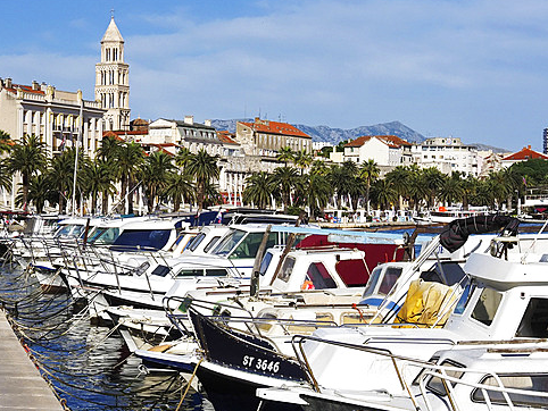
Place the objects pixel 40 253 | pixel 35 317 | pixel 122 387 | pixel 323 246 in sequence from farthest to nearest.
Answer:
pixel 40 253 → pixel 35 317 → pixel 323 246 → pixel 122 387

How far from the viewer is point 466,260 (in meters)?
19.8

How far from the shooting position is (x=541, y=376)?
47.0 feet

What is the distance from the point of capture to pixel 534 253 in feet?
64.5

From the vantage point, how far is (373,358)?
53.5ft

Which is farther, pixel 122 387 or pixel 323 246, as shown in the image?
pixel 323 246

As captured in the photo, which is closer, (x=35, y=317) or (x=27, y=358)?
(x=27, y=358)

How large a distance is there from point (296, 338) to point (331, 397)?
2.52 m

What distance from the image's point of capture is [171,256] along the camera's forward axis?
36.1 m

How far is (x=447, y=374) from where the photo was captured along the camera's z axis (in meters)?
14.8

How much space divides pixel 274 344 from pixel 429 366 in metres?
4.16

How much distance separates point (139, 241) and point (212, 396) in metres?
27.3

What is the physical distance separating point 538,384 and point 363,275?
39.6ft

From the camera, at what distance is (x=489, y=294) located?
17626 millimetres

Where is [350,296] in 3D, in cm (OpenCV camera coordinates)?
(157, 188, 2340)

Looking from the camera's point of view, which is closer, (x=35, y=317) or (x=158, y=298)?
(x=158, y=298)

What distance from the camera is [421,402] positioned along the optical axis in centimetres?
1472

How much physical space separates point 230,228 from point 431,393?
20.9m

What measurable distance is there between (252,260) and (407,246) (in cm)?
663

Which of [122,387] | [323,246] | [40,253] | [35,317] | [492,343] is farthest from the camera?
[40,253]

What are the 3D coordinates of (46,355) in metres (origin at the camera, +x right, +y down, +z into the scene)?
(-5.67, 3.75, 27.88)

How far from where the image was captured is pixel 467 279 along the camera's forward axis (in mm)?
18659

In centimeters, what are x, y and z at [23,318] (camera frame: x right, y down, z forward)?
(-793, 358, 3549)
